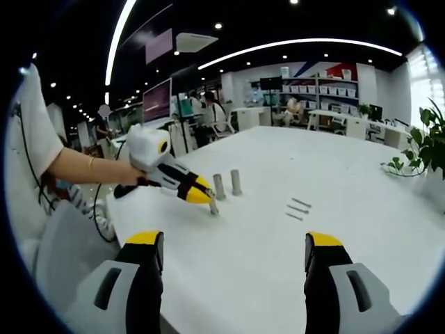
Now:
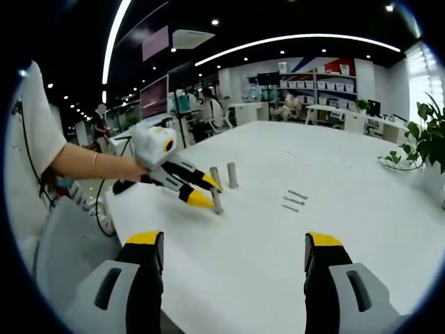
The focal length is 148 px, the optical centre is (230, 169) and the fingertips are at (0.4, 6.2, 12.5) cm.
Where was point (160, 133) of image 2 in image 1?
[154, 135]
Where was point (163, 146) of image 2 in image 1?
[157, 147]
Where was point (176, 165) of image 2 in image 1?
[170, 168]
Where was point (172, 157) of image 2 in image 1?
[166, 159]
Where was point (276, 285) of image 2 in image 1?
[277, 290]
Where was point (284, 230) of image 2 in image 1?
[288, 238]
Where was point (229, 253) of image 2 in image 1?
[229, 258]
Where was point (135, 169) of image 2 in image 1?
[131, 172]
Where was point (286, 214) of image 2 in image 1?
[289, 222]
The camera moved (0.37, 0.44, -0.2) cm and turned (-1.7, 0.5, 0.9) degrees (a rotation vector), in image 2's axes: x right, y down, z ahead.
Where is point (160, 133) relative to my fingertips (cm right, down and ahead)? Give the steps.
In image 1: (154, 135)
Lens distortion: too large to triangulate
Depth ≈ 22.3 cm
Right of the camera ≈ -11.7 cm
Down from the camera ≈ -6.0 cm
From the fingertips = (right, down, depth) - fingertips = (-11.7, -6.0, 22.3) - (0.4, 6.2, 12.5) = (-12.1, -12.2, 9.8) cm
Between the fingers? no
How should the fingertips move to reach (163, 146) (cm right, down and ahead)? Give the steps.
In image 1: (157, 147)
Lens distortion: small
With the camera's turn undone = (157, 147) rotated by (1.7, -0.5, -0.9) degrees = (155, 144)
Shift in x = 155 - 163 = -8 px, too small to triangulate
Depth ≈ 22.9 cm
Right of the camera ≈ -11.3 cm
Down from the camera ≈ -4.0 cm
From the fingertips = (right, down, depth) - fingertips = (-11.3, -4.0, 22.9) - (0.4, 6.2, 12.5) = (-11.7, -10.2, 10.4) cm
Between the fingers? no
